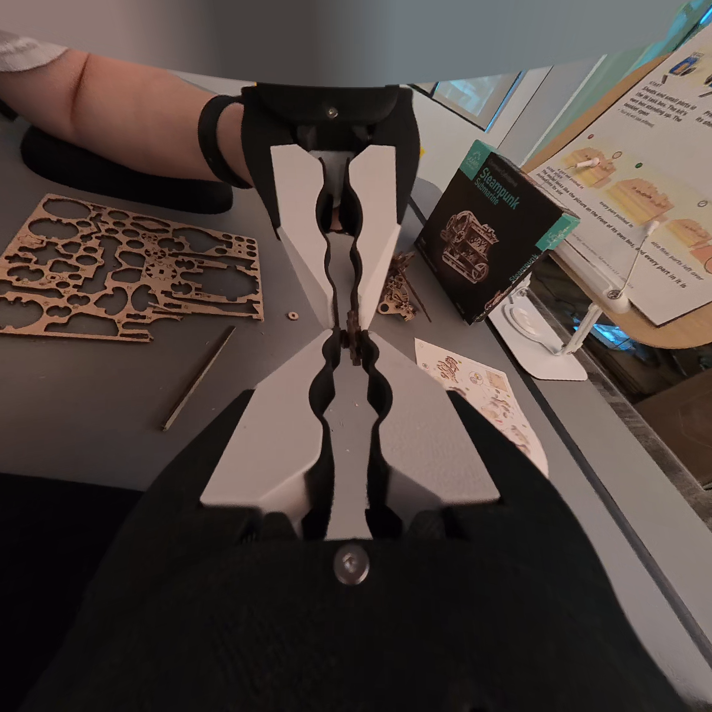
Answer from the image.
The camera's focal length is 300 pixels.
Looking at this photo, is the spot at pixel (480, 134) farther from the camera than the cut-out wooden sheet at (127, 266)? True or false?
True.
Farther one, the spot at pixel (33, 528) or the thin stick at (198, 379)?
The thin stick at (198, 379).
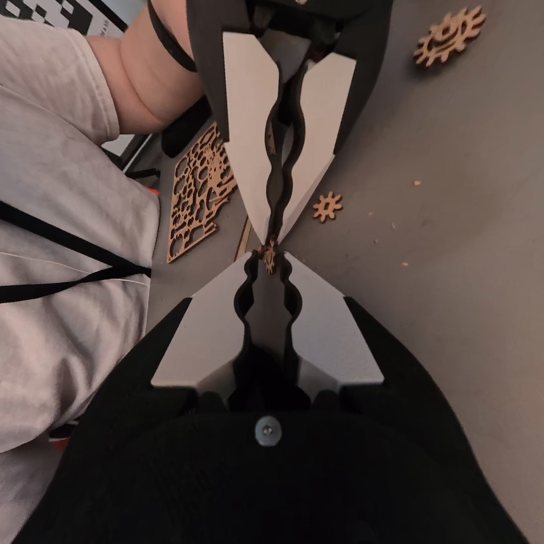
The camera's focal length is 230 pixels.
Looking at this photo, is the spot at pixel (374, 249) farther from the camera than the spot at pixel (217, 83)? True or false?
True.
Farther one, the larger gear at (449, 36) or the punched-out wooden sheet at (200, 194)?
The punched-out wooden sheet.
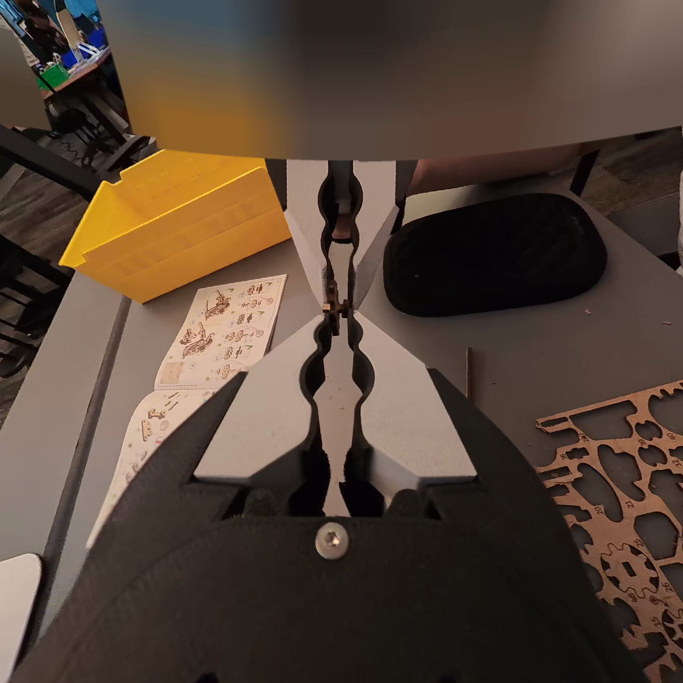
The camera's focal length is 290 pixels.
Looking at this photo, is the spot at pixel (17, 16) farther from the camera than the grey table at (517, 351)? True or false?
True.
